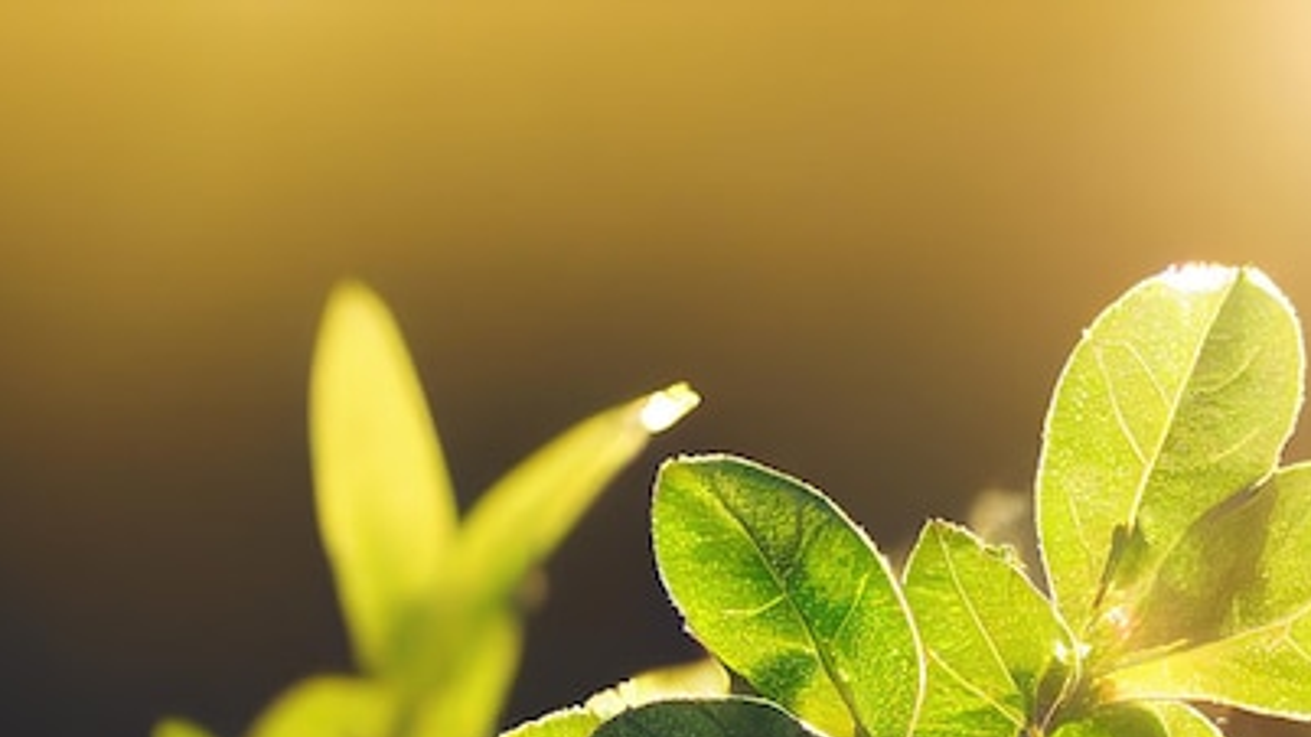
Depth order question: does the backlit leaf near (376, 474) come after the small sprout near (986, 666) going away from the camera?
yes
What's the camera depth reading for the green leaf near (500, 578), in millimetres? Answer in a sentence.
The distance between the lens and the green leaf near (500, 578) is 226 millimetres.
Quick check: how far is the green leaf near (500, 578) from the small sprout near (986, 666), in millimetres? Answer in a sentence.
Taking depth into account, the green leaf near (500, 578) and the small sprout near (986, 666) are 62 millimetres apart.
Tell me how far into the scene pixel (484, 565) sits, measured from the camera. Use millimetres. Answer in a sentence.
Seen from the camera, pixel (484, 565) lies at a depth of 227 millimetres.
